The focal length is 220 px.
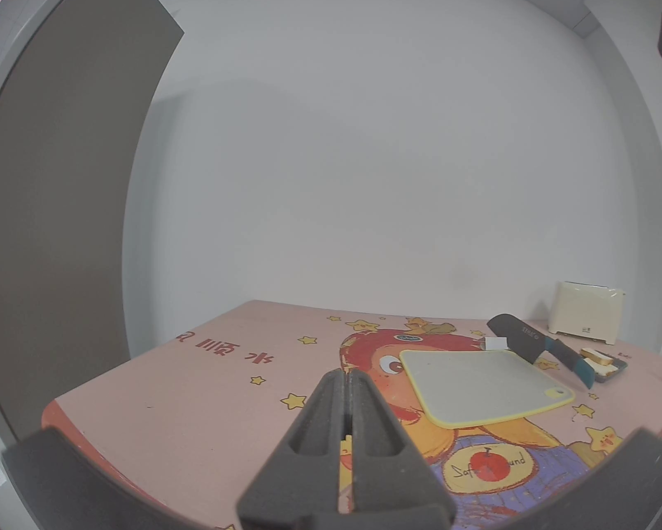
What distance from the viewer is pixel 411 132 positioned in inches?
23.33

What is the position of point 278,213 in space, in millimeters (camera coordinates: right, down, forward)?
(-162, -158, 642)

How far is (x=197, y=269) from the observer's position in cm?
67.5

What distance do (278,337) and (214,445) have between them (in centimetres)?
26.2

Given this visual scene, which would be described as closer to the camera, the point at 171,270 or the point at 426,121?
the point at 426,121

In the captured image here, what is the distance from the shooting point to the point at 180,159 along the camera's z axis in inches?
26.03

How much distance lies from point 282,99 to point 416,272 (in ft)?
2.413

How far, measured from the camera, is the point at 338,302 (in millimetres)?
640

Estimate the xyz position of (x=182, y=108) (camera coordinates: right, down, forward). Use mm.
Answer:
(-617, -643, 653)

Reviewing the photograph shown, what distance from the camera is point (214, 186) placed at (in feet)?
2.148

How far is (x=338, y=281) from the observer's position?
2.092 feet

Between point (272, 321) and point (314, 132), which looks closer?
point (272, 321)

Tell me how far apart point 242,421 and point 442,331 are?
1.616 feet

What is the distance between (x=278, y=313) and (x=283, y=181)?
398 mm

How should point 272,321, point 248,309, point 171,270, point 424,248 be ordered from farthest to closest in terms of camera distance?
point 171,270, point 424,248, point 248,309, point 272,321

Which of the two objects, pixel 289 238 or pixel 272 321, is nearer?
pixel 272 321

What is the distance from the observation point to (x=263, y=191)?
0.642 meters

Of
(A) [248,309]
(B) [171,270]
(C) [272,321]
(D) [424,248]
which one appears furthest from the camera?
(B) [171,270]

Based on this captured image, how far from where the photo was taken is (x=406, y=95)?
1.919 feet

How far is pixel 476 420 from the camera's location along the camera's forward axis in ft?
0.584

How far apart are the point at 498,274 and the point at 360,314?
481mm

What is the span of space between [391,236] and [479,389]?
1.515 feet

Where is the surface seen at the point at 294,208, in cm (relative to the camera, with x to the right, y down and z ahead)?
(-11.3, -17.2, 63.8)
